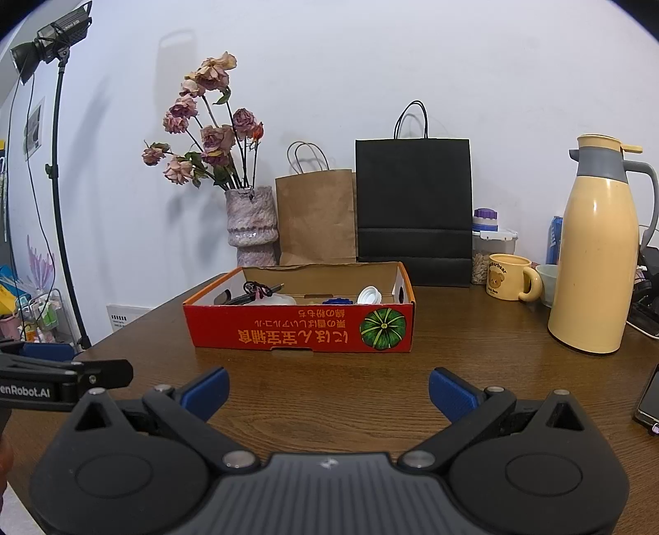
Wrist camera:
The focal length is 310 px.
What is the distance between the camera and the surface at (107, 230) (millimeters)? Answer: Maybe 1026 millimeters.
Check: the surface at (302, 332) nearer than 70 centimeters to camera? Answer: yes
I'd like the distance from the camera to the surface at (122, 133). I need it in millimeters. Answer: 855 millimeters or so.
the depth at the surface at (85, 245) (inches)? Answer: About 43.2 inches from the camera.
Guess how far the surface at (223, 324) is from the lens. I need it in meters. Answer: Approximately 0.416 meters.
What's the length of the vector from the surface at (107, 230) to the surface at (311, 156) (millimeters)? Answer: My estimate is 948 millimeters.
